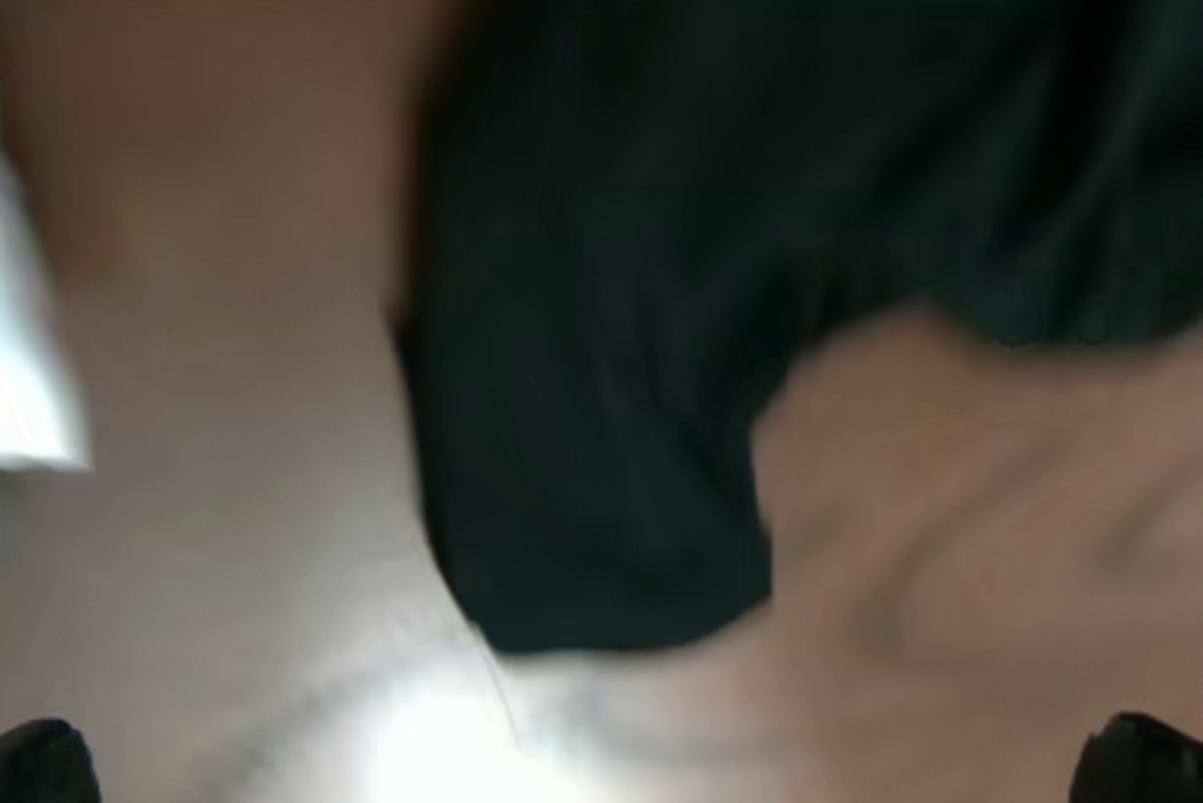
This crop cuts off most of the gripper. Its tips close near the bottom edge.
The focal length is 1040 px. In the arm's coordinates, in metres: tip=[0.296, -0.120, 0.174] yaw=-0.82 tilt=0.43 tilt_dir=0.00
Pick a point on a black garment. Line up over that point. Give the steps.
Black garment: pixel (1089, 84)
Spot straight below the gripper: (374, 435)
Gap right in the picture ≈ 0.212 m
Gap up in the picture ≈ 0.099 m
Picture right, in the arm's axes = (cos(yaw), sin(yaw)) = (cos(-0.82), sin(-0.82)) = (0.682, -0.731)
Picture up, in the arm's axes = (-sin(yaw), cos(yaw)) = (0.731, 0.682)
Move = gap right × picture right + gap up × picture up = 0.212 × (0.682, -0.731) + 0.099 × (0.731, 0.682) = (0.217, -0.087) m
Target = tip + move = (0.296, -0.120) + (0.217, -0.087) = (0.513, -0.207) m
Length of the move = √(0.217² + (-0.087)²) = 0.234 m
Lined up already (within 0.02 m)? 0.234 ≥ 0.02, so no
